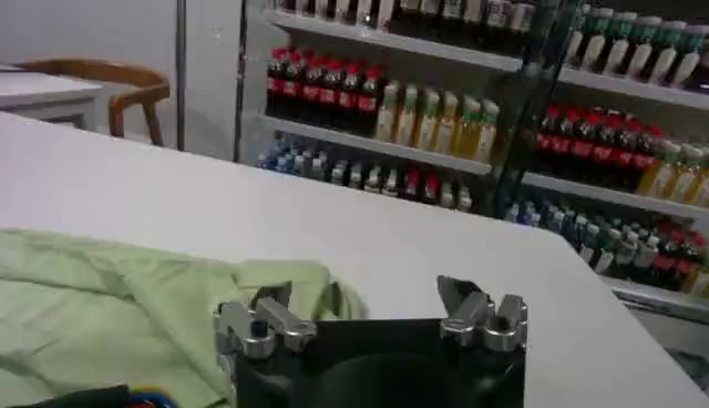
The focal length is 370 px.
Of the point at 147,70 and the point at 431,120, which one is farther from the camera? Reply in plain English.
Out of the point at 431,120 and the point at 147,70, the one further from the camera is the point at 147,70.
How far is the point at 319,145 from where the picture was taken? Reply in plain English.
Looking through the camera, the point at 319,145 is about 1.58 m away.
Work out how far the point at 687,223 is from the camera's viewpoint. Reply in plain English.
The distance between the lens and the point at 687,223 is 1.52 m.
depth from camera for the point at 246,236
Reply in plain English.
Along the camera's viewing axis, the point at 246,236 is 0.45 m out.
From this vantage point, how far off is the point at 567,125? Reply in plain English.
Seen from the camera, the point at 567,125 lies at a depth of 1.26 m.
From the camera, how far is the point at 434,120? Reply in plain English.
The distance between the camera and the point at 434,120 comes out to 1.30 m.
Between the point at 687,223 and the point at 431,120, what's the distance? Reply in plain English.
The distance from the point at 687,223 to the point at 431,120 is 1.20 m.
